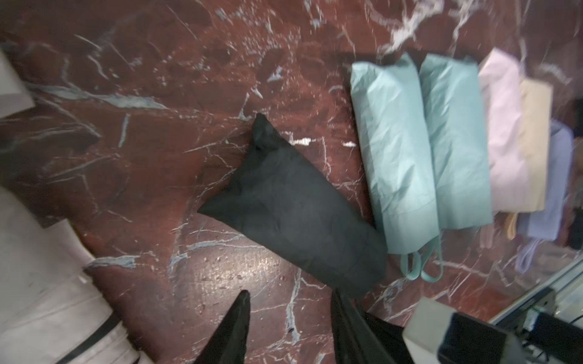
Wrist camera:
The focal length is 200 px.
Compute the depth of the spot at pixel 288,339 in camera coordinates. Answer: 19.7 cm
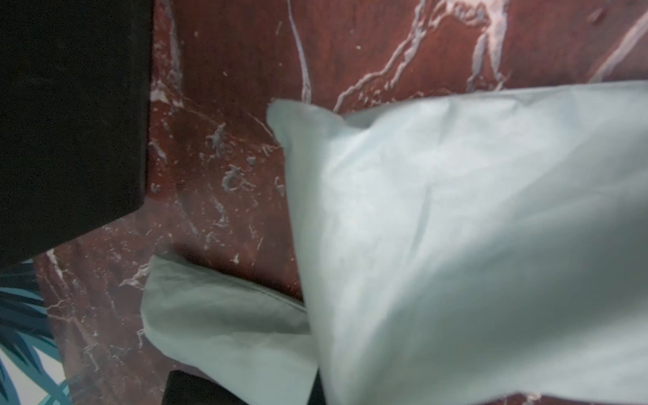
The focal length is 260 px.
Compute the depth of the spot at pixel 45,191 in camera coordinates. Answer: 11.8 cm
